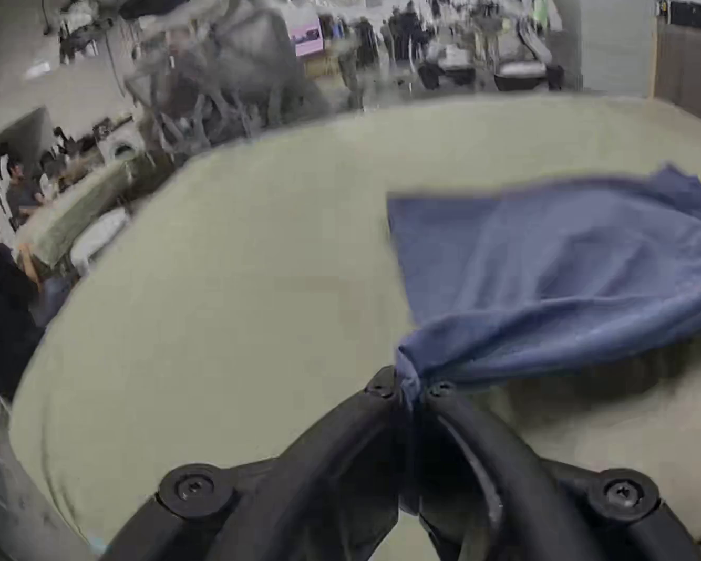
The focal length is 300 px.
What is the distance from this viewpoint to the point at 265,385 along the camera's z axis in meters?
0.275

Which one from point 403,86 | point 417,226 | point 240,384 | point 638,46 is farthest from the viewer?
point 403,86

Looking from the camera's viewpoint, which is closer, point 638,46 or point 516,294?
point 516,294

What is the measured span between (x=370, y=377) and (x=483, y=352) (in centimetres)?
13.3

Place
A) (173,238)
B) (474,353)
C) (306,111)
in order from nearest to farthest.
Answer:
(474,353), (173,238), (306,111)

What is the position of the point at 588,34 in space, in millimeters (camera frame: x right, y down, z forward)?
(2224, -2387, 1540)

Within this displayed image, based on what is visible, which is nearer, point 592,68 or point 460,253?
point 460,253

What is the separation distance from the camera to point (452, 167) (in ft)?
1.591

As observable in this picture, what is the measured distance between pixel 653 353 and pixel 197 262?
0.615m

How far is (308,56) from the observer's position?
147.5 centimetres

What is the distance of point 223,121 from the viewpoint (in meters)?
1.441

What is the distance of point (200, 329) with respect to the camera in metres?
0.356

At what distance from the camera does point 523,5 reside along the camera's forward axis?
5.155 ft

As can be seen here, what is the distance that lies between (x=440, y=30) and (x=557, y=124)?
10.898 feet

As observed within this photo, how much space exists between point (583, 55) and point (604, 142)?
2865 millimetres

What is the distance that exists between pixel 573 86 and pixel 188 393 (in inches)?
150.99

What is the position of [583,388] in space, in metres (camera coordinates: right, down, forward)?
(0.181, 0.095, 0.183)

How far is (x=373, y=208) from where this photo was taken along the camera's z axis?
1.470ft

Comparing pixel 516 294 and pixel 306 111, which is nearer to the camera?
pixel 516 294

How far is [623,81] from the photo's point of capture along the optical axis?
170.3cm

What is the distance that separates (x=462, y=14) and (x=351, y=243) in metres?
3.710

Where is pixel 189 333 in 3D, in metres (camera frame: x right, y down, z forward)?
(-0.209, 0.072, 0.356)

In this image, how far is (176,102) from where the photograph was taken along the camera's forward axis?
4.127 ft
